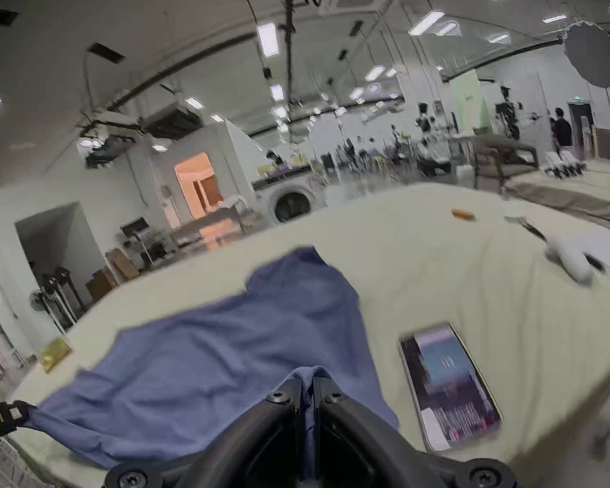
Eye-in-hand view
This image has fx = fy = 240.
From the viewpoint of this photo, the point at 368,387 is 221 mm away.
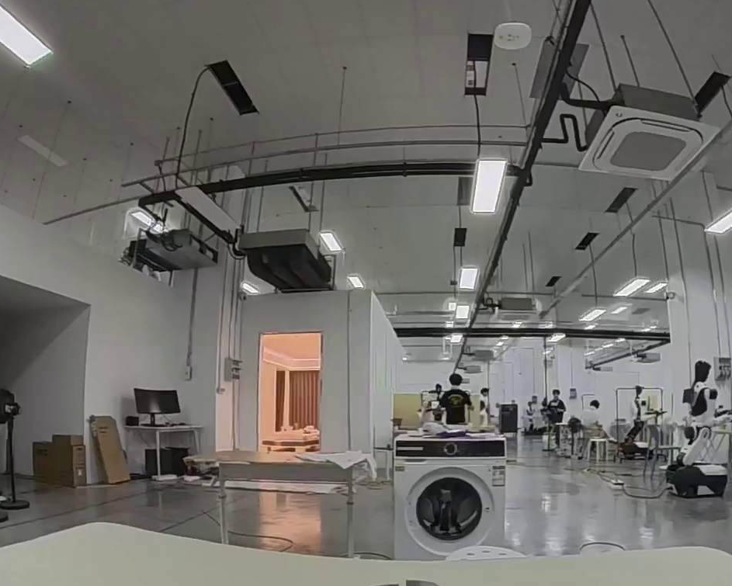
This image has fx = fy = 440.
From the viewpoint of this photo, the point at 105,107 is 5883 mm away.
